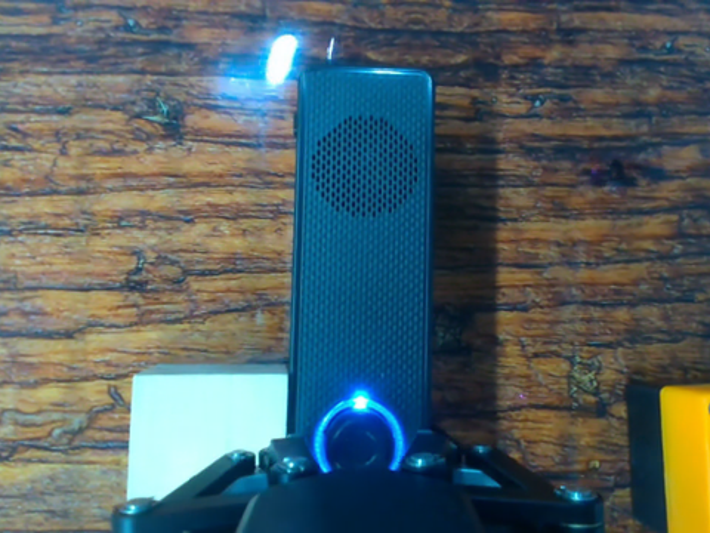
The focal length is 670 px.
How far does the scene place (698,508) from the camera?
289 millimetres

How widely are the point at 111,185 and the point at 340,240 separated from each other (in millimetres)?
121

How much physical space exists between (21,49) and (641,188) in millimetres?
320

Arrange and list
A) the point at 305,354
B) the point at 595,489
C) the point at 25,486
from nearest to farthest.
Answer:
the point at 305,354 < the point at 25,486 < the point at 595,489

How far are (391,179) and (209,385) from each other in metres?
0.112

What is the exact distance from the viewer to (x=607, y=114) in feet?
1.176

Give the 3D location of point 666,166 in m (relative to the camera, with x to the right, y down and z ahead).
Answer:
(0.169, -0.054, 0.361)

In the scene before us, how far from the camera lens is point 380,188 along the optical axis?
281mm

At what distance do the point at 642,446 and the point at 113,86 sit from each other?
0.313 meters

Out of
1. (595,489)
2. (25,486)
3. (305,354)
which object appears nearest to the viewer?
(305,354)

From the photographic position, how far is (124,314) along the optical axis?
31.8 centimetres

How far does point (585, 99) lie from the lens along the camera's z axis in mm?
357

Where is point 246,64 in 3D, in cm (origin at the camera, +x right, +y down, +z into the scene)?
(-5.4, -10.1, 33.4)

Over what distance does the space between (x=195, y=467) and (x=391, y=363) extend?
87 millimetres

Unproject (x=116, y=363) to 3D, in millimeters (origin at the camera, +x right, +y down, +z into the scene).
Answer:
(-111, 45, 316)

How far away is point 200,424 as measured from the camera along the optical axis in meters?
0.264

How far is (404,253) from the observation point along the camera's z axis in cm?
27.9

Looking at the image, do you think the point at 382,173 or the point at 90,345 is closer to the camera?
the point at 382,173

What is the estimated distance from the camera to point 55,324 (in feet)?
1.028

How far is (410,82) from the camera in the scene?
0.284m

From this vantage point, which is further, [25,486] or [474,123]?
[474,123]

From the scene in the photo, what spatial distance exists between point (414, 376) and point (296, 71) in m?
0.165

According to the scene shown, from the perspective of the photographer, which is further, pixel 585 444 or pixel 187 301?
pixel 585 444
